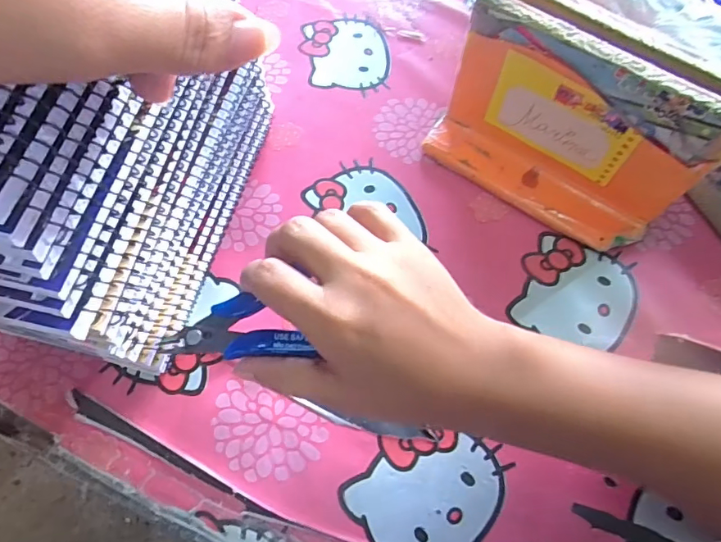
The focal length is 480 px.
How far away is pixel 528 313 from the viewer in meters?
0.311

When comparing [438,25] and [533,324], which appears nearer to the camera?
[533,324]

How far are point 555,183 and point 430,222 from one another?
90 mm

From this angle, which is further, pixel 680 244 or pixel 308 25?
pixel 308 25

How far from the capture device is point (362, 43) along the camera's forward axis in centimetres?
40.5

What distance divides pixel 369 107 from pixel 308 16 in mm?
116

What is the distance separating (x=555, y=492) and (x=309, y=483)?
0.443 feet

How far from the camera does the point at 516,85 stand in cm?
29.9

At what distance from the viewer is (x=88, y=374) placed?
28.9cm

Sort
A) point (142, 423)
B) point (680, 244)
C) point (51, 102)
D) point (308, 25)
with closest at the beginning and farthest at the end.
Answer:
point (51, 102) → point (142, 423) → point (680, 244) → point (308, 25)

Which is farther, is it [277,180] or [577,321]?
[277,180]

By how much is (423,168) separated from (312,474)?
219 mm

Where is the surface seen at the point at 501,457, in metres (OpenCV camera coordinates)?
(0.080, 0.105, 0.278)

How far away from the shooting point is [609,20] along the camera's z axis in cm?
26.5

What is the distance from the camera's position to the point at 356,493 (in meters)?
0.269

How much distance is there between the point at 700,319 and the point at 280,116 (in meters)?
0.323

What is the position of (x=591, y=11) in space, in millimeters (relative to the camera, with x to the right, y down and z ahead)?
(131, -146, 268)

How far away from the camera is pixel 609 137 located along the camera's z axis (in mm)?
284

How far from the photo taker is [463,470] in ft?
0.900

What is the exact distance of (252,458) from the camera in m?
0.276

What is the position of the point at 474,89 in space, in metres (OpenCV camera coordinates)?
(0.077, -0.122, 0.320)

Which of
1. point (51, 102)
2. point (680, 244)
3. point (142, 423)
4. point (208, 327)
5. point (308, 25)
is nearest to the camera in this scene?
point (51, 102)

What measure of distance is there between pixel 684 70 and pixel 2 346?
1.373 feet
